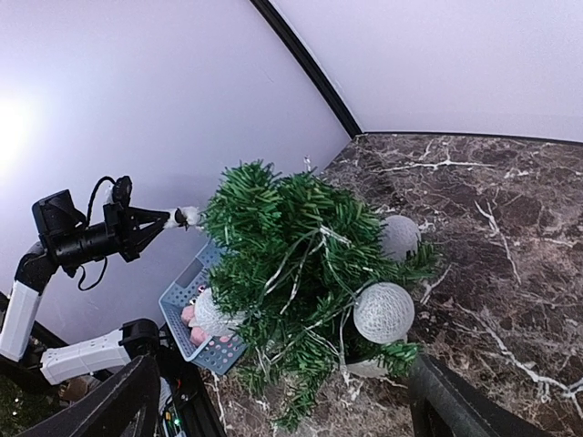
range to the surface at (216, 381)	50.7 centimetres
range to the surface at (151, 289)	73.1 centimetres
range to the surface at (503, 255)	34.1 centimetres
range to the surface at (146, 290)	72.5 centimetres
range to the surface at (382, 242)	29.4 centimetres
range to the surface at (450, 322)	33.3 centimetres
